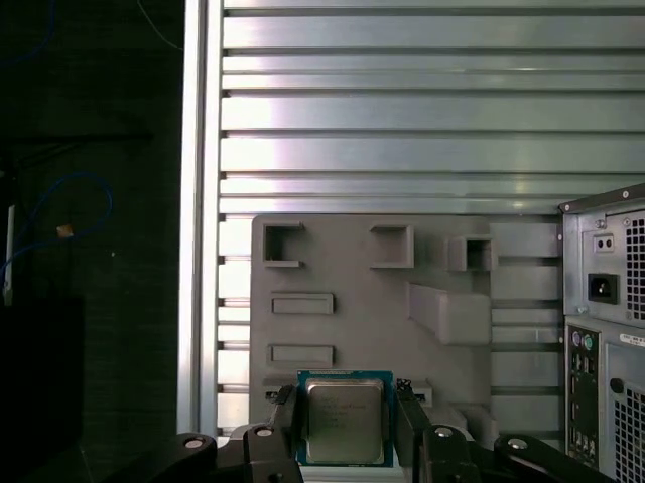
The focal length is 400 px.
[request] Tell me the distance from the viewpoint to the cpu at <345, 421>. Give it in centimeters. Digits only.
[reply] 15
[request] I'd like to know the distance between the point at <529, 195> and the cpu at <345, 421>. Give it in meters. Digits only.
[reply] 0.31
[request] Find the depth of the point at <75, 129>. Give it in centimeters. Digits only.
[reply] 127
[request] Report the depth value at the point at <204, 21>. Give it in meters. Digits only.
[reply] 0.39
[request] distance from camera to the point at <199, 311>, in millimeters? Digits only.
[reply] 379
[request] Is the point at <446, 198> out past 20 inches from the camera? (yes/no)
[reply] No
